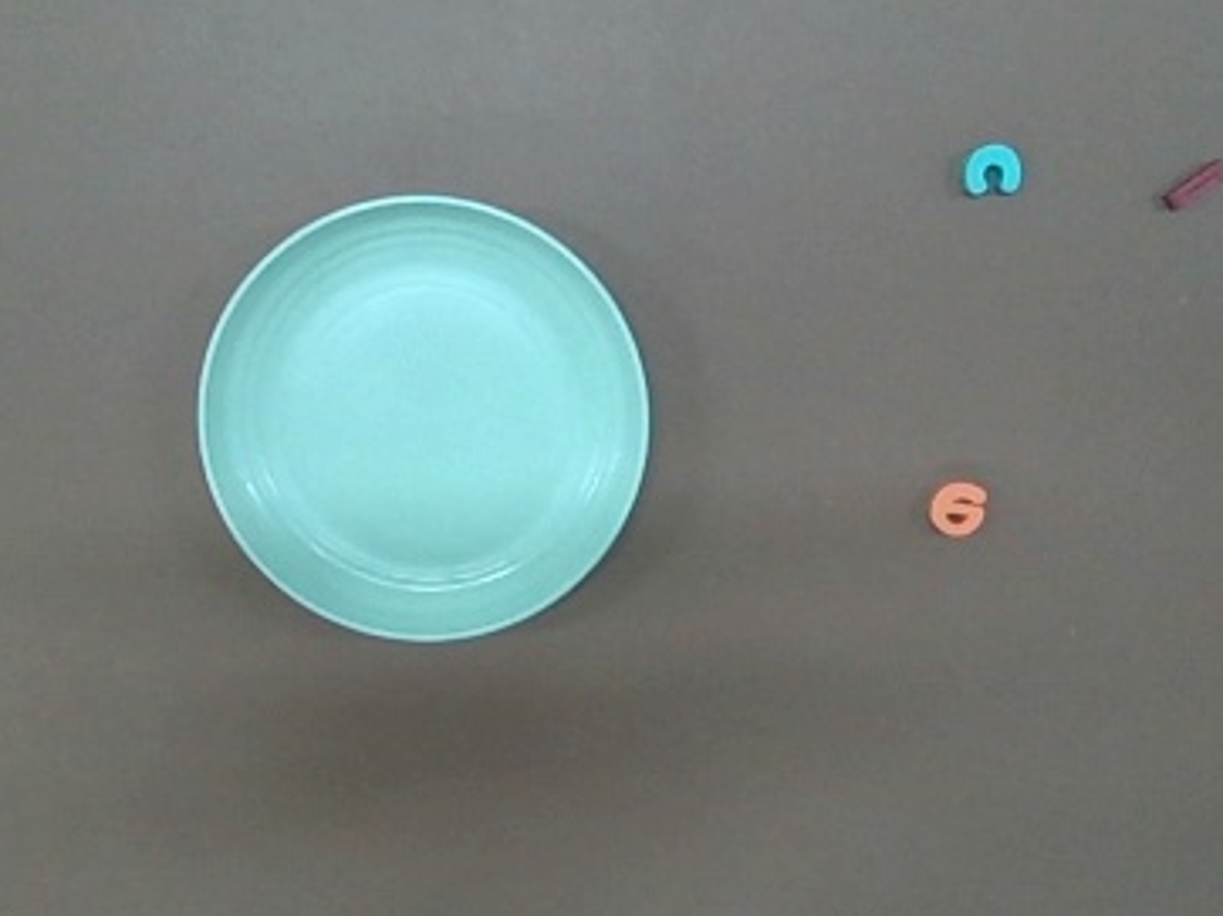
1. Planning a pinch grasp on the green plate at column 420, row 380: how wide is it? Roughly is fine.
0.20 meters.
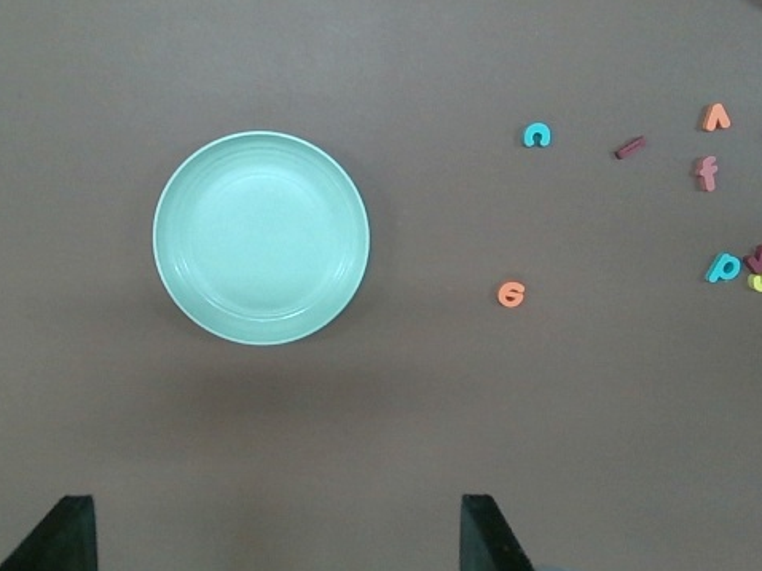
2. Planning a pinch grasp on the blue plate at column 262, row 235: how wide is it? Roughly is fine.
0.20 meters.
